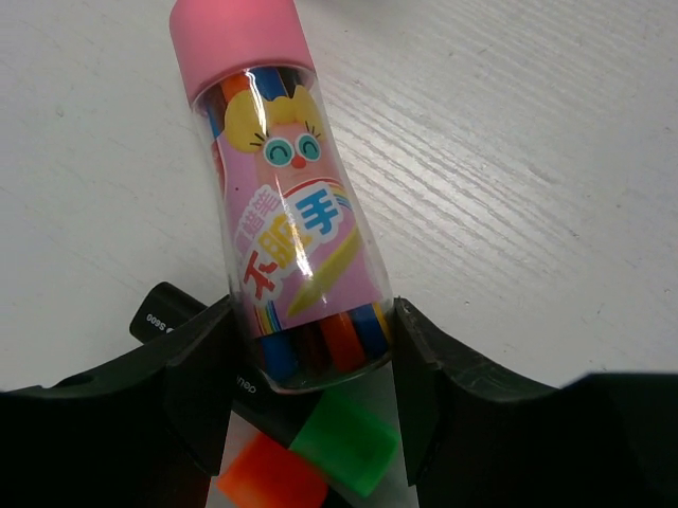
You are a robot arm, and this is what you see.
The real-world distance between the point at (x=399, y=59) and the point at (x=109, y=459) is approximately 15.3 centimeters.
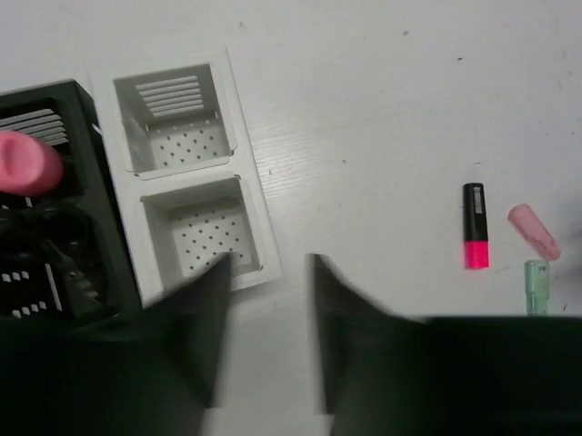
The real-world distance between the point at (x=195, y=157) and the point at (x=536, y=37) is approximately 48.4 centimeters.
